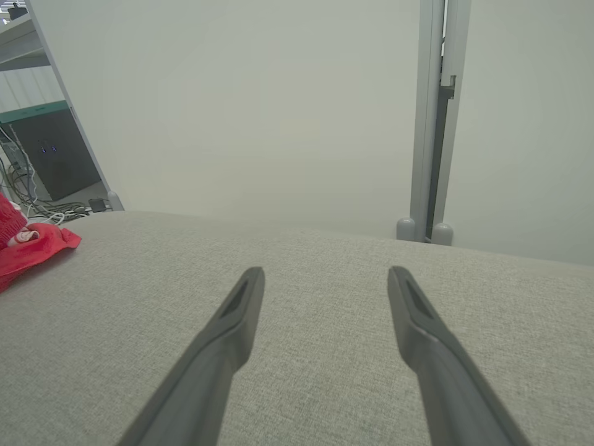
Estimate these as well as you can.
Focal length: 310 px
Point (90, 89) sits 90 cm from the camera.
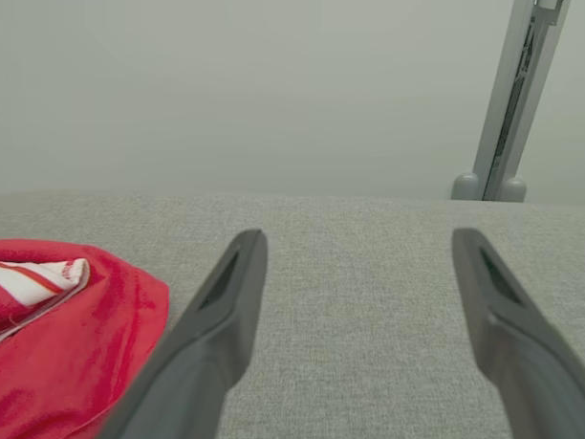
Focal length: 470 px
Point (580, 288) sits 27 cm from the camera.
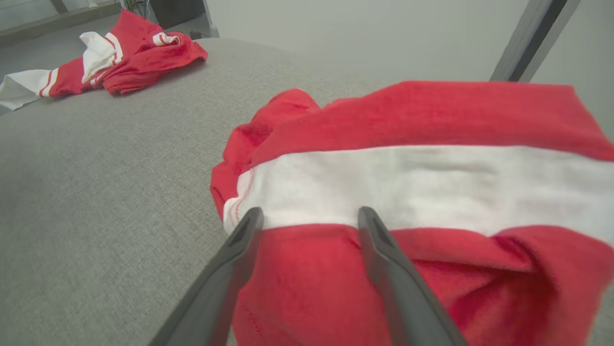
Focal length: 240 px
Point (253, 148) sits 15 cm from the camera.
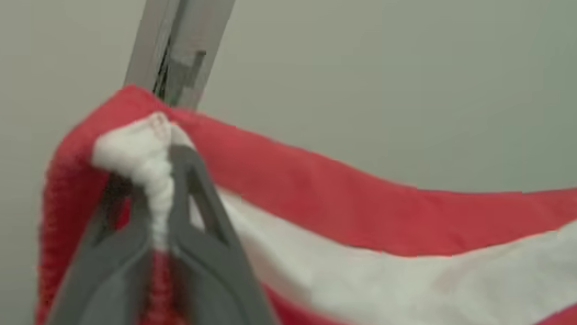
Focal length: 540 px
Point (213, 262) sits 8 cm from the camera.
